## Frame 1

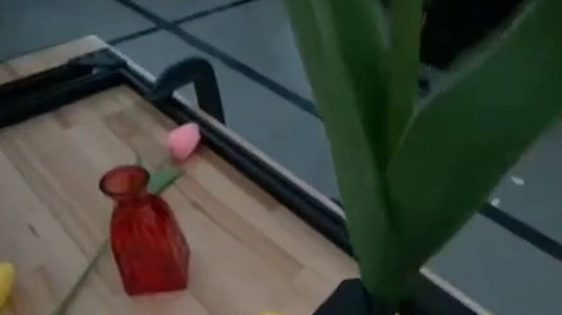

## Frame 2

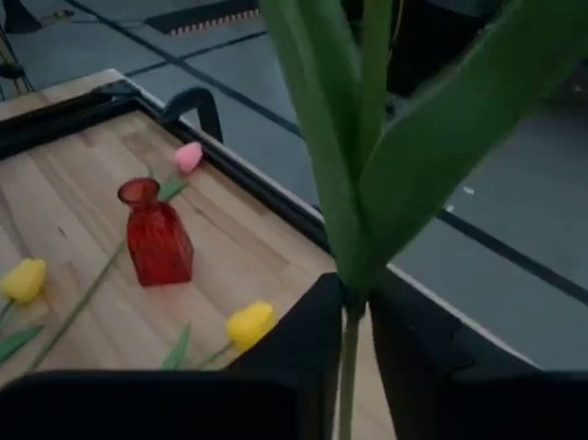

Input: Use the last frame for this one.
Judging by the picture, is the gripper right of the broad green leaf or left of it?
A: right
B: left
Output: B
